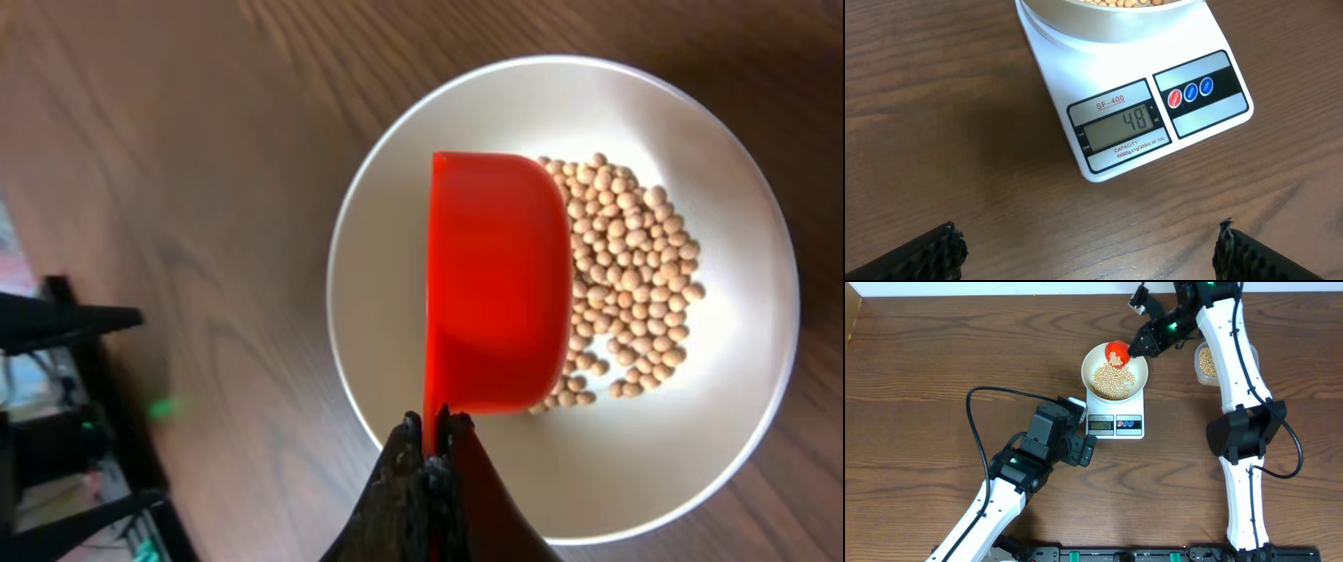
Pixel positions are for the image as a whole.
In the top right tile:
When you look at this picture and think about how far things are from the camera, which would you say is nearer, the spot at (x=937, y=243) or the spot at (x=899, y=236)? The spot at (x=937, y=243)
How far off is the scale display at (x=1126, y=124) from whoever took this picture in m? About 0.217m
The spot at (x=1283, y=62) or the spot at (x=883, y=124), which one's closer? The spot at (x=883, y=124)
